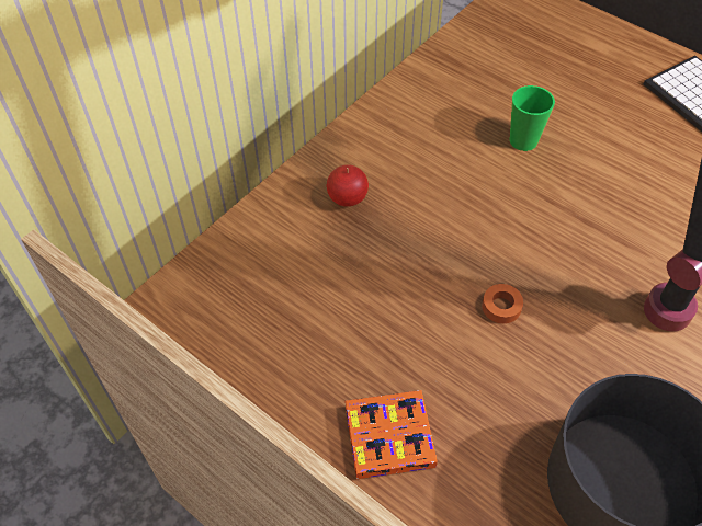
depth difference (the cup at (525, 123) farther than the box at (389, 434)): 10.4 inches
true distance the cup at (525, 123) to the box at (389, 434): 22.9 inches
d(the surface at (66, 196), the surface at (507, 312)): 27.5 inches
